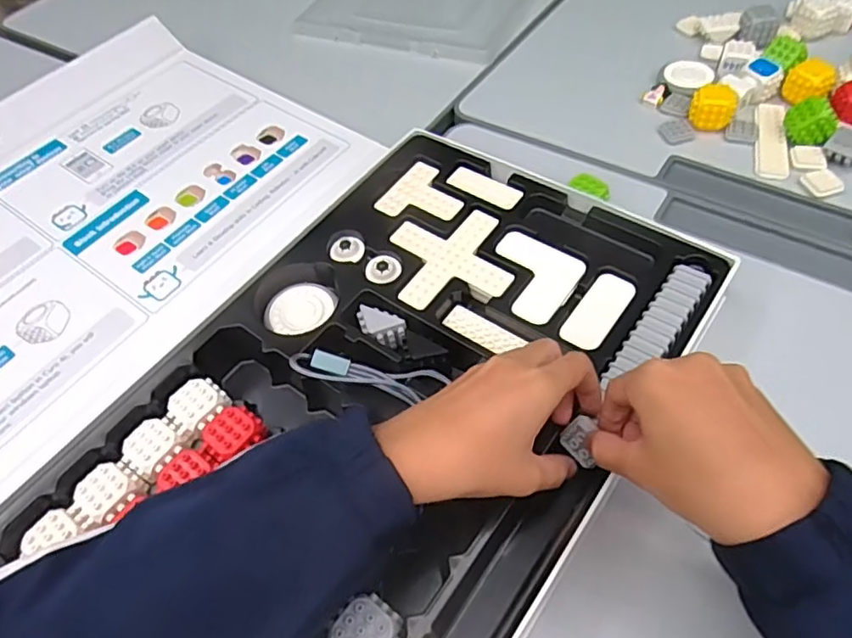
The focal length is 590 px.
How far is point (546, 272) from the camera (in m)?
0.437
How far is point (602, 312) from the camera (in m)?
0.413
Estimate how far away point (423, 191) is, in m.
0.493
